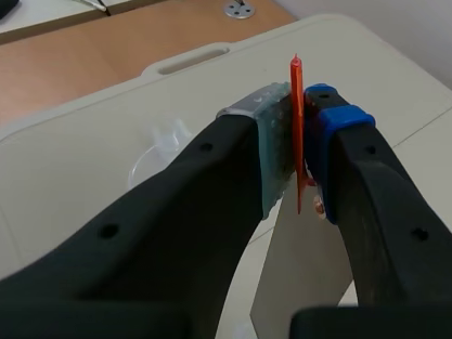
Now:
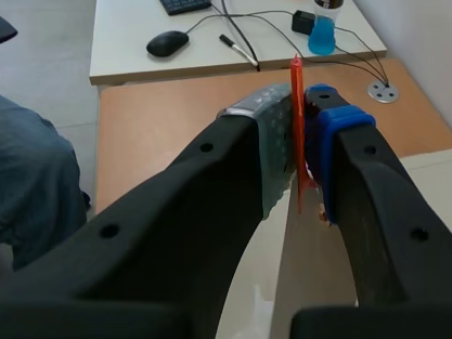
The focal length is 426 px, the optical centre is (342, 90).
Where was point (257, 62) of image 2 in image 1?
[105, 7]
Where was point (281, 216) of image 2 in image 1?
[163, 95]
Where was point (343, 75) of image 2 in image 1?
[198, 3]
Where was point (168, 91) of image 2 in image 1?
[13, 52]
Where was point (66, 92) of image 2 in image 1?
out of view
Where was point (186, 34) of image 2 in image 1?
out of view
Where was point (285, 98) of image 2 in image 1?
on the gripper
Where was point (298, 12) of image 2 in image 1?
out of view
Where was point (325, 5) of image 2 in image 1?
out of view
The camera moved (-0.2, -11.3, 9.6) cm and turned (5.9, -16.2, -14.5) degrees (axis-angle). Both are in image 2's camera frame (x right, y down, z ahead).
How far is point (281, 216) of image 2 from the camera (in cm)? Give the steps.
In image 1: (163, 95)
Lens distortion: small
Corrected for the turn = (163, 95) rotated by (-5.9, 16.2, 14.5) degrees = (290, 110)
Shift in y = 110 - 216 = -106 px
Pixels from centre = 110 - 90 = 20 px
Depth = (focal length * move down - pixels from centre * move ahead) / shift = (426 * (-11.3) - 20 * 9.6) / (-106) = (-4813.8 - 192) / (-106) = -5005.8 / (-106) = 47.2 cm
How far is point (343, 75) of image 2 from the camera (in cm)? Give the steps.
In image 1: (198, 3)
Lens distortion: small
Corrected for the turn = (198, 3) rotated by (-5.9, 16.2, 14.5) degrees = (343, 34)
Shift in y = 34 - 75 = -41 px
Pixels from centre = 34 - 90 = -56 px
Depth = (focal length * move down - pixels from centre * move ahead) / shift = (426 * (-11.3) - (-56) * 9.6) / (-41) = (-4813.8 - (-537.6)) / (-41) = -4276.2 / (-41) = 104.3 cm
